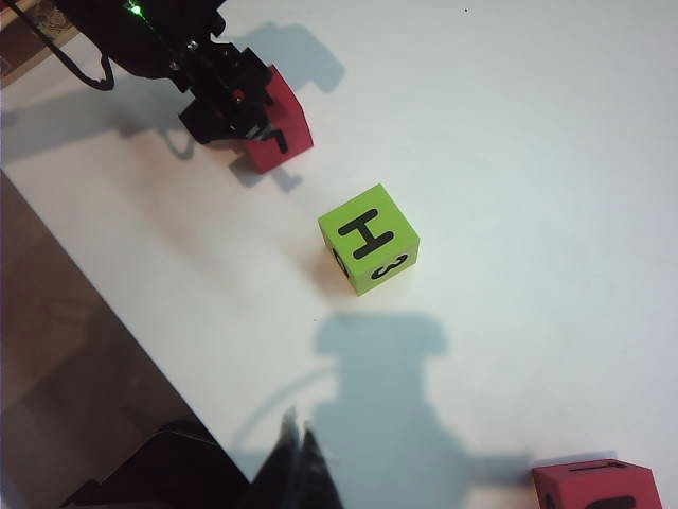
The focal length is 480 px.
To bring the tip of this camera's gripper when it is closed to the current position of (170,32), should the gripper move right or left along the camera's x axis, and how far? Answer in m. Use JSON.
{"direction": "left", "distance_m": 0.083}

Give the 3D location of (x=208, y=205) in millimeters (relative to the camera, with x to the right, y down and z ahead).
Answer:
(-113, -39, 397)

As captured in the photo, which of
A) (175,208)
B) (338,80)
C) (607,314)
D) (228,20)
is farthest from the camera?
(228,20)

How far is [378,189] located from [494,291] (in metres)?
0.113

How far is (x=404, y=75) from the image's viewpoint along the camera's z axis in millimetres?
424

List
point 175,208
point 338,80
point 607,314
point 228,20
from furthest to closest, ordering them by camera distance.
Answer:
point 228,20 → point 338,80 → point 175,208 → point 607,314

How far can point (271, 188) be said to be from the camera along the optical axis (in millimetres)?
398

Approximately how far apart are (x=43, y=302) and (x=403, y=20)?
1.155m

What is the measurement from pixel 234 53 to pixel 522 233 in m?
0.238

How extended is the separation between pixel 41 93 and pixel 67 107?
35 millimetres

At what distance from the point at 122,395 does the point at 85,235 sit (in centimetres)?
84.3

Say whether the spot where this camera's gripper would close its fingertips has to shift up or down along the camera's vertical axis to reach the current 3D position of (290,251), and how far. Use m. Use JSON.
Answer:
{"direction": "up", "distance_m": 0.038}

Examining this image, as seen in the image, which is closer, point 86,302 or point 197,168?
point 197,168

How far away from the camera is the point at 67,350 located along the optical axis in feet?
3.800

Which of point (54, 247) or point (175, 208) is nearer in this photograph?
point (175, 208)

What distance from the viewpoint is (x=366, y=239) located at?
322 millimetres

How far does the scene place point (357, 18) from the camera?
451 millimetres

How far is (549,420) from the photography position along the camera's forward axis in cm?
31.9

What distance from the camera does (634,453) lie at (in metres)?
0.308

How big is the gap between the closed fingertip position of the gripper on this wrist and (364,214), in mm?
241

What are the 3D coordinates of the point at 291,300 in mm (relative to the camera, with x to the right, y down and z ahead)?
(-40, 36, 363)

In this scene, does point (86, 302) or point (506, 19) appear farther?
point (86, 302)

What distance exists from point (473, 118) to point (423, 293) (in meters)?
0.158

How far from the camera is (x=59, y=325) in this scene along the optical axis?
1.181 meters

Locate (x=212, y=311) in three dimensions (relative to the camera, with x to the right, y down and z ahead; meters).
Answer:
(-0.101, 0.044, 0.365)

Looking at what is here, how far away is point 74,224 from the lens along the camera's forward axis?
402 millimetres

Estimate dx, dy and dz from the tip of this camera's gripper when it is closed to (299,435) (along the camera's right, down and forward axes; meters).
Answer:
(-0.022, 0.087, 0.233)
